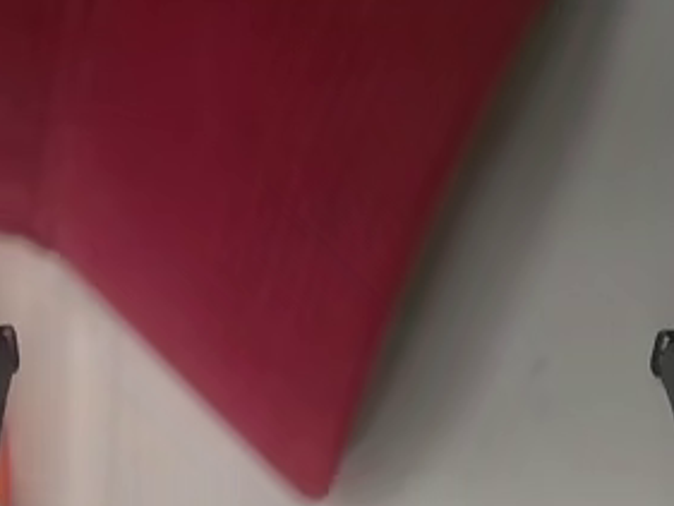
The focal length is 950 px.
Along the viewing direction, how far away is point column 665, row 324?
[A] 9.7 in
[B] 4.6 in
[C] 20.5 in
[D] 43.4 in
B
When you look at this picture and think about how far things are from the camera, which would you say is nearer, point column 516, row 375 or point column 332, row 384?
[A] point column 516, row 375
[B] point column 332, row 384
A
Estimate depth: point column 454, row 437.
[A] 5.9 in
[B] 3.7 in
A
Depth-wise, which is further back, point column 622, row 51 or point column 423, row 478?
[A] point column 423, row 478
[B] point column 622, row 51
A
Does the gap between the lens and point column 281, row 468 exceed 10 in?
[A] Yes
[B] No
B
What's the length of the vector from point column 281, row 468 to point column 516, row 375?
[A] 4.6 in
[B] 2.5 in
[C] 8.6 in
B
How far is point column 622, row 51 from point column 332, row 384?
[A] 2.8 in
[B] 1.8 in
A
